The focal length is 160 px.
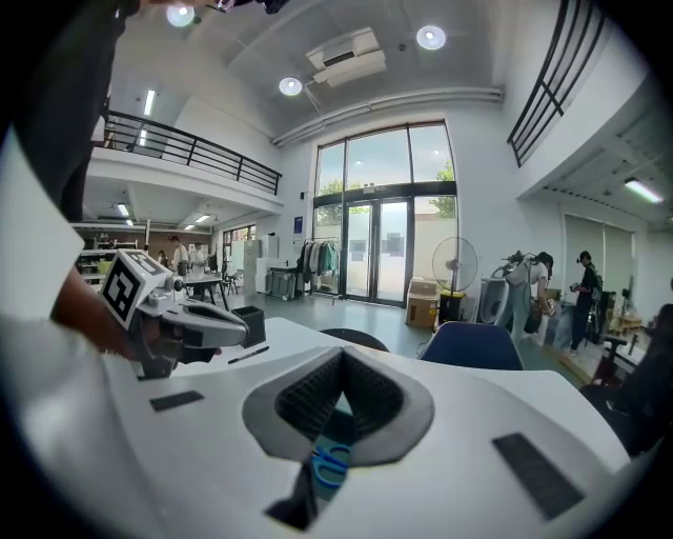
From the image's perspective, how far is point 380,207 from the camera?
3.615 metres

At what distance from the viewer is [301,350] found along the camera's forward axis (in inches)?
19.82

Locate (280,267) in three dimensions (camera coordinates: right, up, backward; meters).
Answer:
(-1.788, -0.013, -4.310)

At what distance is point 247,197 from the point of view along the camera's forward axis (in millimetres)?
3624

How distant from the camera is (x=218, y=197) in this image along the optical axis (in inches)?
116.47

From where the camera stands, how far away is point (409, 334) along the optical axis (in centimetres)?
223.6

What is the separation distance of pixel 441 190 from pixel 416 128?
1.895 meters

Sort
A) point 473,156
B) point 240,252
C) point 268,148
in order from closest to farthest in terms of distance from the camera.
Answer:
point 473,156
point 268,148
point 240,252

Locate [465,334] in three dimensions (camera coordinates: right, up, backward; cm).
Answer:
(49.4, -27.1, -52.0)

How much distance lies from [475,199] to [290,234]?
466.6cm

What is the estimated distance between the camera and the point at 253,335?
484 mm

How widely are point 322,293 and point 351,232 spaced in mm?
1916

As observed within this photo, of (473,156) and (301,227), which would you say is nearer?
(473,156)

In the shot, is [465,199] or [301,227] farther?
[301,227]

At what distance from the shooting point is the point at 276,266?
4.531m

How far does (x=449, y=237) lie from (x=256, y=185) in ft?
17.025

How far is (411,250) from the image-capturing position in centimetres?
332.8

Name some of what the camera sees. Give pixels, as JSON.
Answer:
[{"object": "blue handles", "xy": [329, 462]}]
